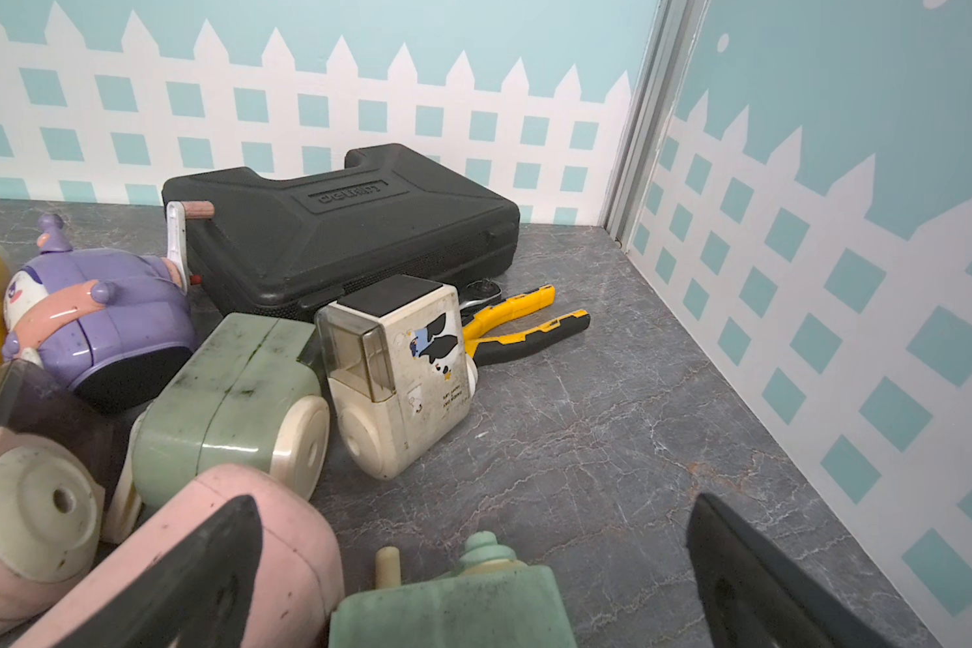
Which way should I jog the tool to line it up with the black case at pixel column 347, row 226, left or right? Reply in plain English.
Relative to my fingers, the black case at pixel column 347, row 226 is on my left.
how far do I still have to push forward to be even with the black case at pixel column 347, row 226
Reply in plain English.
The approach-axis offset between the TCP and the black case at pixel column 347, row 226 is 23.7 centimeters.
